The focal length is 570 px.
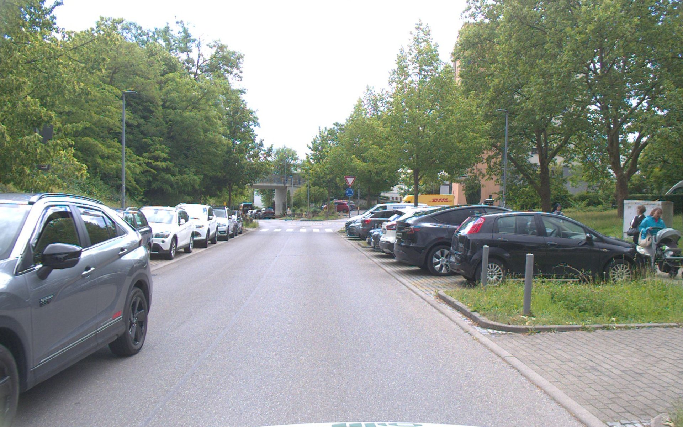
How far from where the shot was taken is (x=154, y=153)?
34758 millimetres

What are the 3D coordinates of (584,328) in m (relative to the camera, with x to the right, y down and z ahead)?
(3.00, 1.42, 7.26)

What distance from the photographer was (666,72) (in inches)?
1199

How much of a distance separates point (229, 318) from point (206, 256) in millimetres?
12230

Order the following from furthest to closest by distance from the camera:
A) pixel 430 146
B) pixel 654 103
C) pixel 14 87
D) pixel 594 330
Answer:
1. pixel 654 103
2. pixel 430 146
3. pixel 14 87
4. pixel 594 330

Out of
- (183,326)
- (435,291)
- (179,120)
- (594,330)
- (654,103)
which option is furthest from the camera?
(179,120)

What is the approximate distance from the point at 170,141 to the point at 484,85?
2355cm

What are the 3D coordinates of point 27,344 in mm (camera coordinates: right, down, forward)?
(-2210, 885, 3974)

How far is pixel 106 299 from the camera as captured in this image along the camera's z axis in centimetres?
524

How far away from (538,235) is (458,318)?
3937mm

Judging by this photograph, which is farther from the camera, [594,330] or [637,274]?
[637,274]

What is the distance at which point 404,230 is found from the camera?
13.8 m

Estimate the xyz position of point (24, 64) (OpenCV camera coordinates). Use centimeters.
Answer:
(-513, -220, 912)

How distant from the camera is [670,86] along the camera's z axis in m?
26.4

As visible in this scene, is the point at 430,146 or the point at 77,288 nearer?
the point at 77,288

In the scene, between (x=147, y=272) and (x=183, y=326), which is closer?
(x=147, y=272)

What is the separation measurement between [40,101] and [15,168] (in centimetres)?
114

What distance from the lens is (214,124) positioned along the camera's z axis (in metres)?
37.3

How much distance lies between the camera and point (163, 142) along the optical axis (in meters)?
34.8

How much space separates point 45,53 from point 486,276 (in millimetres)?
7970

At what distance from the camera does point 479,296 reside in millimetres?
9061

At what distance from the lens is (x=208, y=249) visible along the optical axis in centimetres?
2304

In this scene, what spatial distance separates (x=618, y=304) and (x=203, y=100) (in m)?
32.1
